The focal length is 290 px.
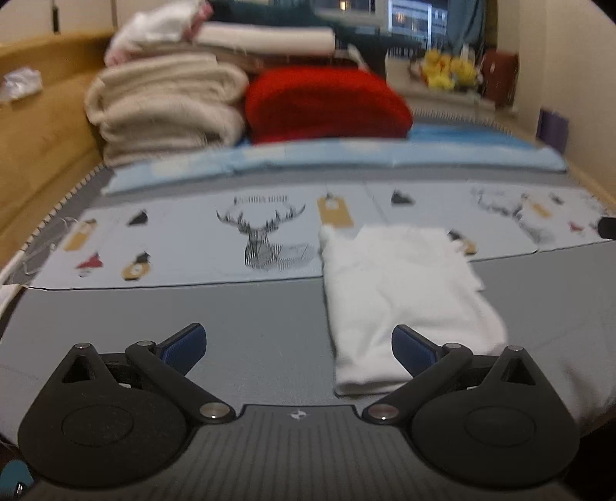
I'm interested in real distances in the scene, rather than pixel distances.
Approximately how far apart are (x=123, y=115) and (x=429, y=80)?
1.459 meters

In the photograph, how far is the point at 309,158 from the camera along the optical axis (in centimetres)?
77.2

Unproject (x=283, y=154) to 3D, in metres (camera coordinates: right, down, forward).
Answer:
(-0.053, -0.298, 0.795)

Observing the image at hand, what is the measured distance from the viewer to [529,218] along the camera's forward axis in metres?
0.562

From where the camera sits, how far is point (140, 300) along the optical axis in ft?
1.364

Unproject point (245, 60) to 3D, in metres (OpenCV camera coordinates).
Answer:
(-0.190, -0.662, 0.787)

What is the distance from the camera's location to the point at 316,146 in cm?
83.3

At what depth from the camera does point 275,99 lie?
2.564 feet

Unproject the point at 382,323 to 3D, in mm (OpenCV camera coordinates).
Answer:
(96, 78, 328)

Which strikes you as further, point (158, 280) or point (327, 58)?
point (327, 58)

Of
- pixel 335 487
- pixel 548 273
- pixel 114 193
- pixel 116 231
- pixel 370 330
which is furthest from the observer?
pixel 114 193

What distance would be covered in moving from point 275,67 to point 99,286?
84.7 centimetres

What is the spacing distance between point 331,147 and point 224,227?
452 millimetres

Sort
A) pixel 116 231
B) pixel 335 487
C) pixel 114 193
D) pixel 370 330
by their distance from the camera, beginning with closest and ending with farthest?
pixel 335 487 < pixel 370 330 < pixel 116 231 < pixel 114 193

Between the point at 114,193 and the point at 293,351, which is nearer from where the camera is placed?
the point at 293,351

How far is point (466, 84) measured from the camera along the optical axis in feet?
4.079

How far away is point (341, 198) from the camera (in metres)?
0.629

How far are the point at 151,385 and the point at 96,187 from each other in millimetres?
988

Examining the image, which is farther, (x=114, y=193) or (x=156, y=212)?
(x=114, y=193)

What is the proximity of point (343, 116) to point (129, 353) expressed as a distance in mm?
927

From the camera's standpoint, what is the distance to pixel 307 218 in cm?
56.9

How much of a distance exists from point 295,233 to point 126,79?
0.833 m

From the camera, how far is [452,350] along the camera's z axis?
89mm
